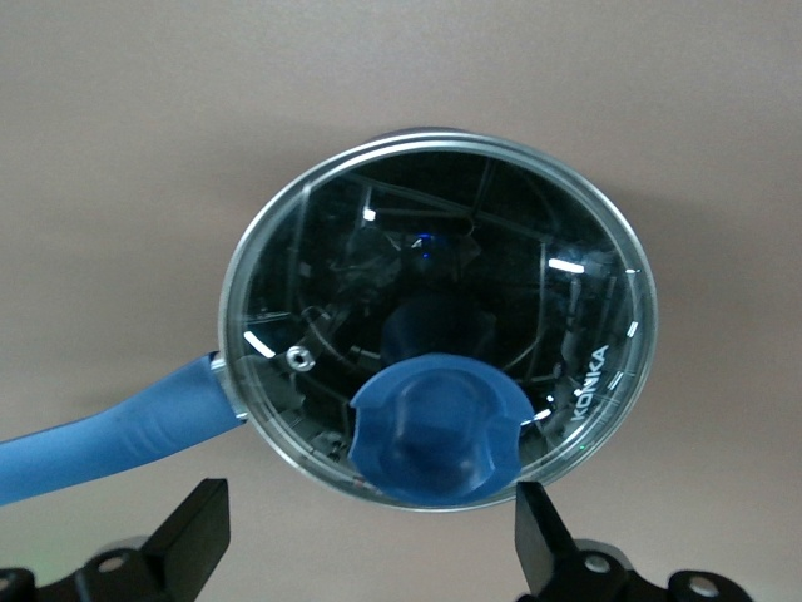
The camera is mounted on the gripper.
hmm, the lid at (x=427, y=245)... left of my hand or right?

right

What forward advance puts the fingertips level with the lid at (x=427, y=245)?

41 mm

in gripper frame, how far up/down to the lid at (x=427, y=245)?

up 84 mm

